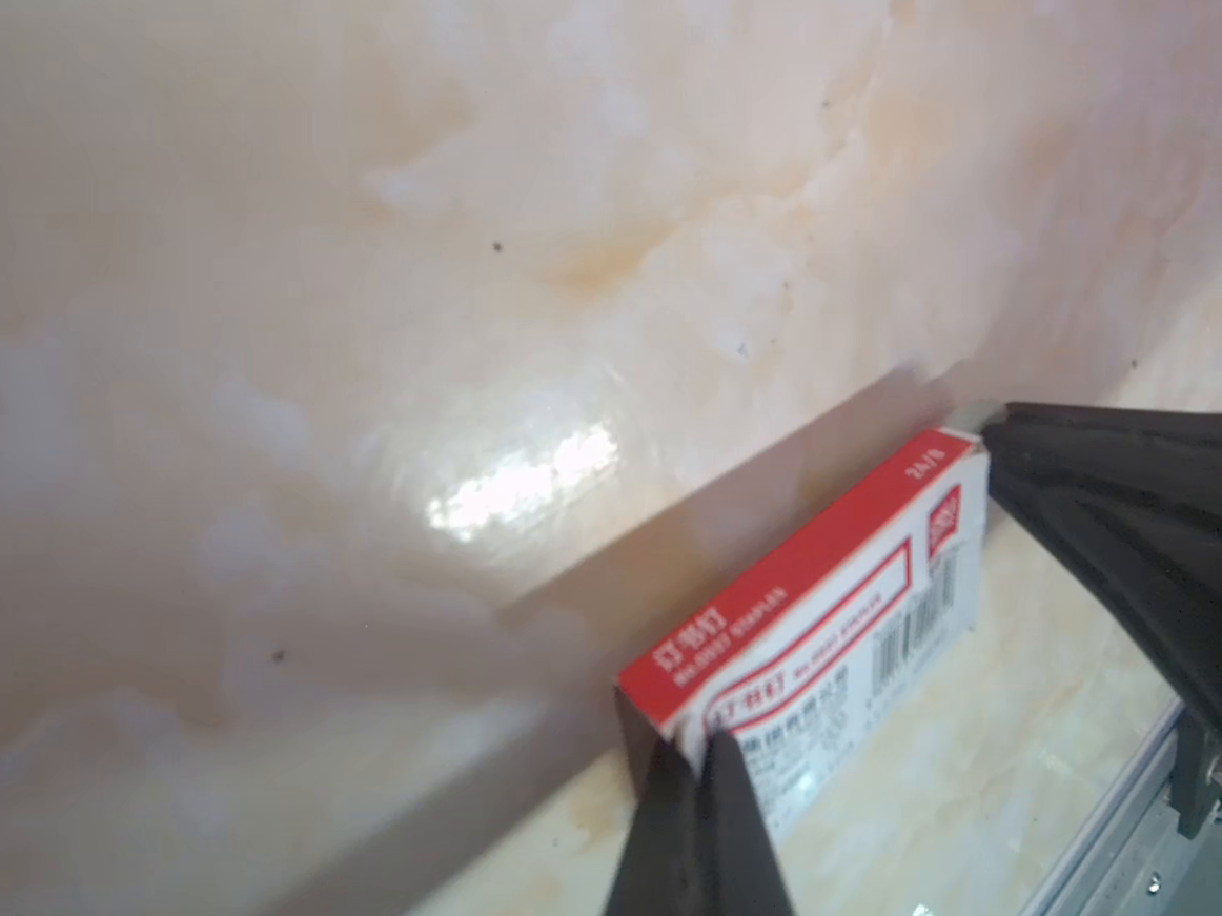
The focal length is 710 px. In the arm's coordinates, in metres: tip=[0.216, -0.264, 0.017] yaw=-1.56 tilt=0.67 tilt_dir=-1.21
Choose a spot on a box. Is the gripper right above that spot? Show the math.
Box: at (813, 643)
Spot straight below the gripper: (631, 718)
Offset right in the picture: about 0.019 m
Offset up in the picture: about 0.013 m
Picture right, in the arm's axes = (cos(yaw), sin(yaw)) = (cos(-1.56), sin(-1.56)) = (0.011, -1.000)
Picture up, in the arm's axes = (-sin(yaw), cos(yaw)) = (1.000, 0.011)
Move = offset right * picture right + offset up * picture up = 0.019 * (0.011, -1.000) + 0.013 * (1.000, 0.011) = (0.013, -0.019) m
Goal = tip + move = (0.216, -0.264) + (0.013, -0.019) = (0.229, -0.283) m
Distance to move = sqrt(0.013^2 + (-0.019)^2) = 0.023 m
Lined up (within 0.02 m)? 0.023 >= 0.02, so no
